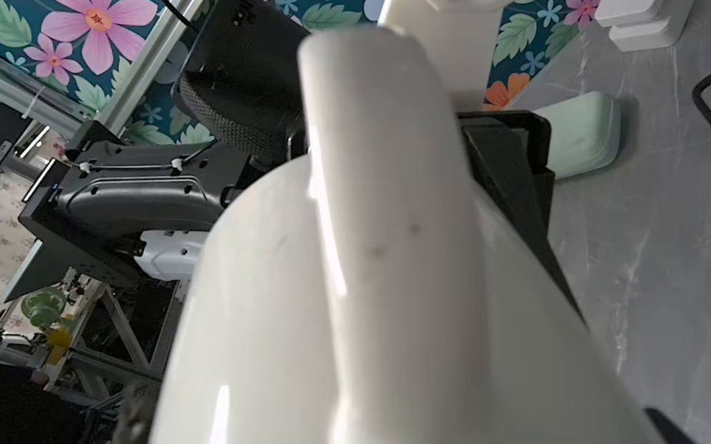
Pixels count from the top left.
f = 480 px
<question>I'm trying to tell which is farther from the camera, the spot at pixel (91, 168) or the spot at pixel (545, 91).</question>
<answer>the spot at pixel (545, 91)</answer>
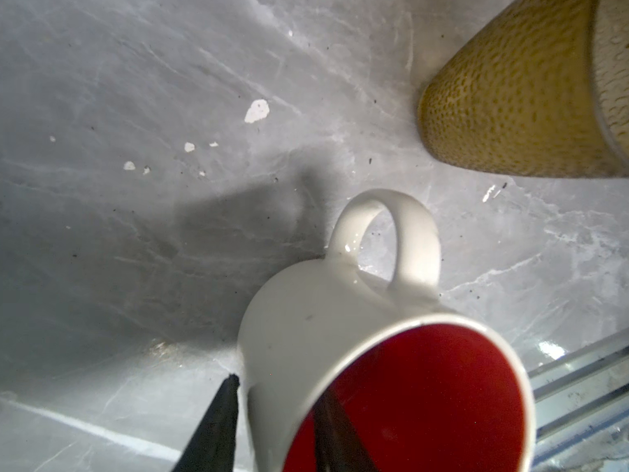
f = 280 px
<question>I'm trying to tell which is farther from the camera, the spot at pixel (152, 457) or the spot at pixel (80, 215).</question>
<answer>the spot at pixel (152, 457)</answer>
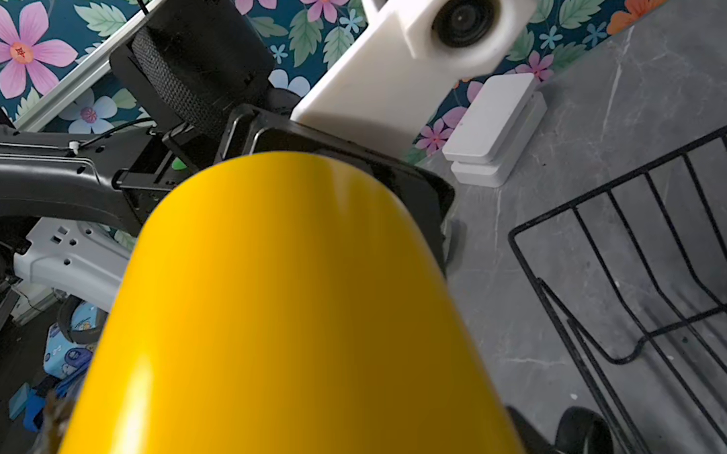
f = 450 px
<question>I'm trying to tell which is farther from the camera, the spot at pixel (514, 379) or the spot at pixel (707, 450).</question>
<answer>the spot at pixel (514, 379)</answer>
